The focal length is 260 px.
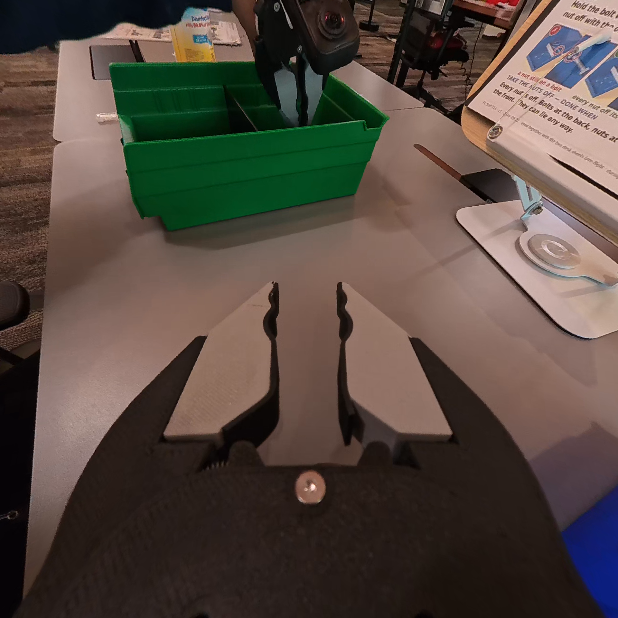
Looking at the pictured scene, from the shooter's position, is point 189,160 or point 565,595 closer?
point 565,595

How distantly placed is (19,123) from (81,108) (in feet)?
7.81

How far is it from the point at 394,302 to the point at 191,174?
0.25 meters

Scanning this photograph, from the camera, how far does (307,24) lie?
0.669 ft

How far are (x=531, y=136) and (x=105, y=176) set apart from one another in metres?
0.51

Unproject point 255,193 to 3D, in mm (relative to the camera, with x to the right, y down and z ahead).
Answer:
(-65, -140, 314)

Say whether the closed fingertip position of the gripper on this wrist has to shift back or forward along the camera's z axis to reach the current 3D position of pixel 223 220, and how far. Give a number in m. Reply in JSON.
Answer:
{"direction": "forward", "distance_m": 0.178}

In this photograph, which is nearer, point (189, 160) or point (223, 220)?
point (189, 160)

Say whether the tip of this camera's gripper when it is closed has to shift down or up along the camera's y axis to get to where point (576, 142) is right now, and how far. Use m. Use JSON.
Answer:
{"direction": "up", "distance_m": 0.130}

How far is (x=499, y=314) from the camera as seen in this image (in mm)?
285

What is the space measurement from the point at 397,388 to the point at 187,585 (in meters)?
0.06

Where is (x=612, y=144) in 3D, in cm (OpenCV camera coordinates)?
(24.6, -13.4, 21.0)

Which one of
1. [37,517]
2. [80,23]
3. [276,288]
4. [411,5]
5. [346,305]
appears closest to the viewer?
[346,305]

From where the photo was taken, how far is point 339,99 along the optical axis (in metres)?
0.37

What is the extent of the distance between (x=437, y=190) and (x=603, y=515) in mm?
412

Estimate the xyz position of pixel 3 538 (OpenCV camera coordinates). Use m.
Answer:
(-0.252, 0.189, 0.213)

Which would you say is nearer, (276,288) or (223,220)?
(276,288)

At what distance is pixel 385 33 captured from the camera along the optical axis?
14.252 ft

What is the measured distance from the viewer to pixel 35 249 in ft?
4.03

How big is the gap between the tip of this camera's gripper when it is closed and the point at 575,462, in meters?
0.26

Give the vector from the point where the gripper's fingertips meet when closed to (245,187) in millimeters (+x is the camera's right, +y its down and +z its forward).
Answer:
(-73, -127, 149)

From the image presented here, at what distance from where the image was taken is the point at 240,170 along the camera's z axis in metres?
0.28

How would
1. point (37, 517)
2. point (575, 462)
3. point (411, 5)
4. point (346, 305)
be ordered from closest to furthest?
point (346, 305) → point (37, 517) → point (575, 462) → point (411, 5)

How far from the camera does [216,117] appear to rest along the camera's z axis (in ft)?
1.31

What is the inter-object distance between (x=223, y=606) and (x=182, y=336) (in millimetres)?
226

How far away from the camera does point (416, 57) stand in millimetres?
2159

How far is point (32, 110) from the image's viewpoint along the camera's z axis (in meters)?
1.99
